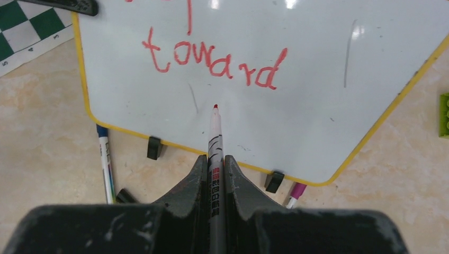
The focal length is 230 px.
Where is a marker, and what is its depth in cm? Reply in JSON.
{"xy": [215, 166], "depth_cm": 12.3}
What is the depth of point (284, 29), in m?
0.18
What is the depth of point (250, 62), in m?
0.20
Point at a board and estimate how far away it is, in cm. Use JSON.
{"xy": [304, 65], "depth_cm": 19.8}
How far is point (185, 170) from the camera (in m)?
0.30
